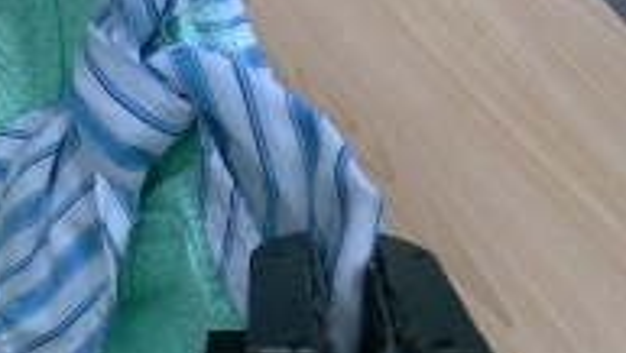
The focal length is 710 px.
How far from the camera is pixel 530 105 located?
0.328 m

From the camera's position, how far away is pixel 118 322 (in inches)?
4.39

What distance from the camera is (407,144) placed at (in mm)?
293

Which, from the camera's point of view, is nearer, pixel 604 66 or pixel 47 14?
pixel 47 14

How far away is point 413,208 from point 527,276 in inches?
2.05

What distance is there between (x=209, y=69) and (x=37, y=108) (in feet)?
0.166

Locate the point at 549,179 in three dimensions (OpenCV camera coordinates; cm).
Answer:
(10.1, 0.2, 30.8)

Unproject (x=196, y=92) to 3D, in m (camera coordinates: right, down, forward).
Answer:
(-0.015, -0.011, 0.092)

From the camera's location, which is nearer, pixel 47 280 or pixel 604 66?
pixel 47 280

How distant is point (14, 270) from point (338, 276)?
55mm

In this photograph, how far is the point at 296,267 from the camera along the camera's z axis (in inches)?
3.32

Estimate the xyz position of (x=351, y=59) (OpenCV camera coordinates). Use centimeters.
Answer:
(1.6, -4.9, 30.7)

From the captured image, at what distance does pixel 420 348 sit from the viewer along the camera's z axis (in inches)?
2.79

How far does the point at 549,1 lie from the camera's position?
372 millimetres

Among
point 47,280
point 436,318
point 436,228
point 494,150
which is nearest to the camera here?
point 436,318

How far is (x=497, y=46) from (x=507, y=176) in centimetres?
7.2

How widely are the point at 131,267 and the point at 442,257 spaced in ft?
0.597

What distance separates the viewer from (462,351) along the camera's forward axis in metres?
0.071

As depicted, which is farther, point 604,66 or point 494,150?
point 604,66

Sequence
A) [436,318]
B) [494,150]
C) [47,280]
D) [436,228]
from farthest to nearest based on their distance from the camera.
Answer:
[494,150]
[436,228]
[47,280]
[436,318]

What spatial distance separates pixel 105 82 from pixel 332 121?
19.5cm

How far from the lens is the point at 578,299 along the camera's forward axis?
28.0 centimetres

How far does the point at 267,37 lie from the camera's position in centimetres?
29.7
